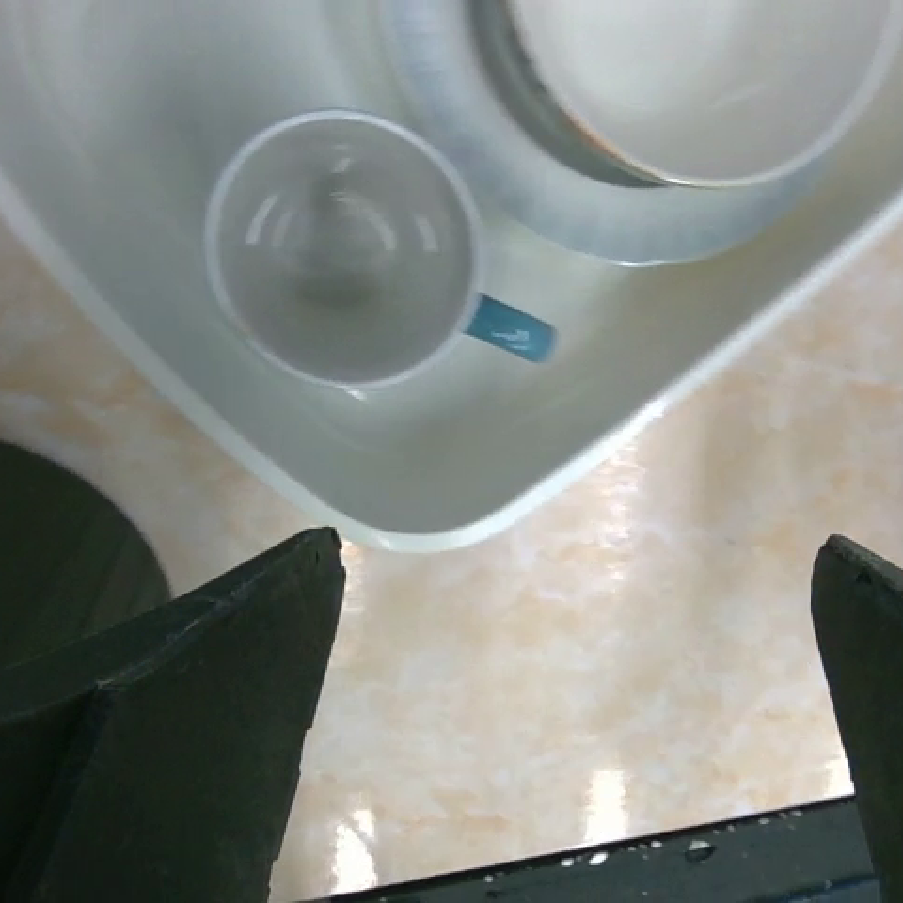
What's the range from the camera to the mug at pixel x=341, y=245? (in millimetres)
It's roughly 338 millimetres from the lens.
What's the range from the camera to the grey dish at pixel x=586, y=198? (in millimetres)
It's roughly 330 millimetres from the lens.
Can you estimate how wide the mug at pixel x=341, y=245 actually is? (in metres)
0.080 metres, roughly.
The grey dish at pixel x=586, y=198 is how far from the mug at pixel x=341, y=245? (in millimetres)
About 103 millimetres apart.
